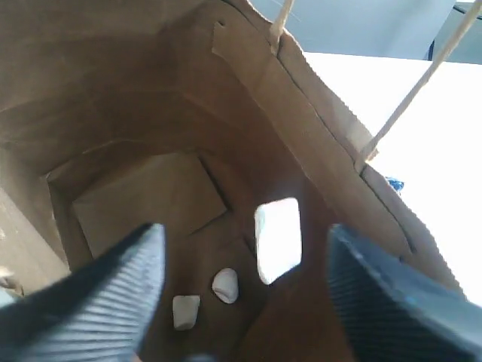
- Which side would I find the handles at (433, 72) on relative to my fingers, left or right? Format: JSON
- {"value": "right"}
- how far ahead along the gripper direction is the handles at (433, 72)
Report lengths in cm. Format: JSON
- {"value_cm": 1.9}
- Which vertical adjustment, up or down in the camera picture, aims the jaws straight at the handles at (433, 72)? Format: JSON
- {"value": "up"}
